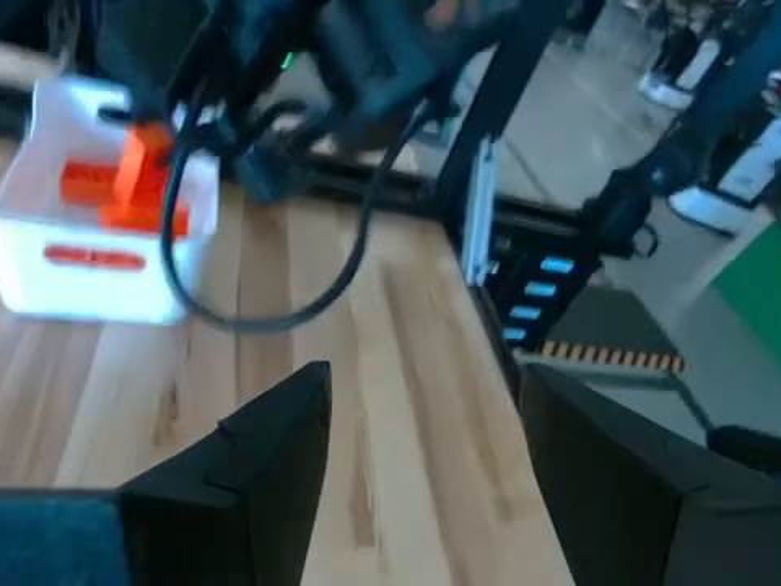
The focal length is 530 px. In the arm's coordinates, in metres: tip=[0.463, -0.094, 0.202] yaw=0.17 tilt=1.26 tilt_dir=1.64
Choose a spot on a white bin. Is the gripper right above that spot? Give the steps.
White bin: at (93, 269)
Going straight down, the gripper lands: below the image
Gap right in the image ≈ -0.155 m
Gap up in the image ≈ 0.196 m
Image right, in the arm's axes = (cos(yaw), sin(yaw)) = (cos(0.17), sin(0.17)) = (0.986, 0.169)
Image up, in the arm's axes = (-sin(yaw), cos(yaw)) = (-0.169, 0.986)
Move = gap right × image right + gap up × image up = -0.155 × (0.986, 0.169) + 0.196 × (-0.169, 0.986) = (-0.186, 0.167) m
Target = tip + move = (0.463, -0.094) + (-0.186, 0.167) = (0.277, 0.073) m
Distance to move = √((-0.186)² + 0.167²) = 0.250 m
Lined up (within 0.02 m)? 0.250 ≥ 0.02, so no
